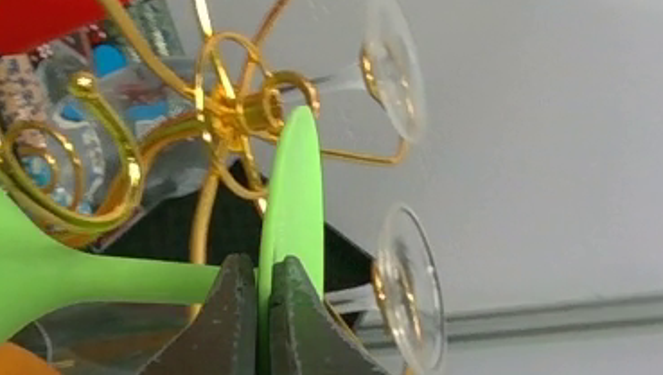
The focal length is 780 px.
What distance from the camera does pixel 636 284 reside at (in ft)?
2.534

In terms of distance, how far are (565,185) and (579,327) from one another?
0.140 m

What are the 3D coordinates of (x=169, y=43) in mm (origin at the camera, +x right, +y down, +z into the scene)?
(-150, -132, 705)

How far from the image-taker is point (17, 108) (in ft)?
1.668

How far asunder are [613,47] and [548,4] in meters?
0.067

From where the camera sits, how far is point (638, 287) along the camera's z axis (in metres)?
0.772

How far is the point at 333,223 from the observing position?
2.763 feet

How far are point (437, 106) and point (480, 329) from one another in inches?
9.27

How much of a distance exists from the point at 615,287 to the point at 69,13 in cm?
62.0

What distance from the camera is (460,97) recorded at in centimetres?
75.1

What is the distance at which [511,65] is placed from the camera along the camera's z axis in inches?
28.63

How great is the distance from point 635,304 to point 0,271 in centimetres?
71.4

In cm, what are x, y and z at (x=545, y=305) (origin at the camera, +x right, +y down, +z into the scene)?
(21.5, 12.0, 80.5)

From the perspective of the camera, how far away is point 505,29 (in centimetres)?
71.7

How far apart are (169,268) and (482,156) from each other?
635 mm

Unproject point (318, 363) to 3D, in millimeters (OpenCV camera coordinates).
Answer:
(-2, 21, 92)

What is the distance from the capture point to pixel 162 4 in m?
0.707

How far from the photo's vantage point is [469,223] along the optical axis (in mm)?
797
